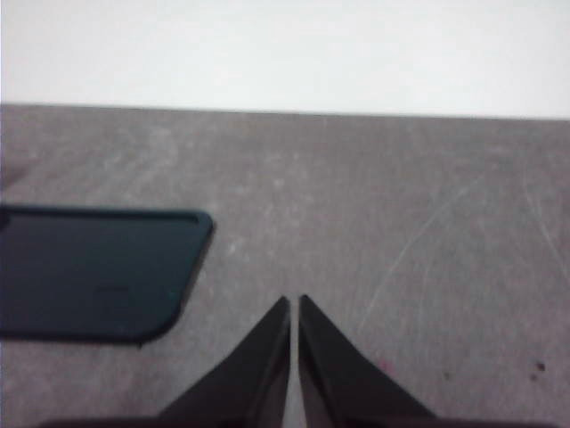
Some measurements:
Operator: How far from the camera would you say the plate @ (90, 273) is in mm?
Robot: Around 320 millimeters.
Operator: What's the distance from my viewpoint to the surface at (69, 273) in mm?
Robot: 320 millimeters.
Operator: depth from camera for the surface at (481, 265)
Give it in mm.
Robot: The depth is 338 millimeters.
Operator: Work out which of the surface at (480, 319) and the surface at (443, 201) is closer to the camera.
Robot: The surface at (480, 319) is the nearer one.
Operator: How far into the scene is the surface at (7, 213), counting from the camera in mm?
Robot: It's about 396 millimeters away.
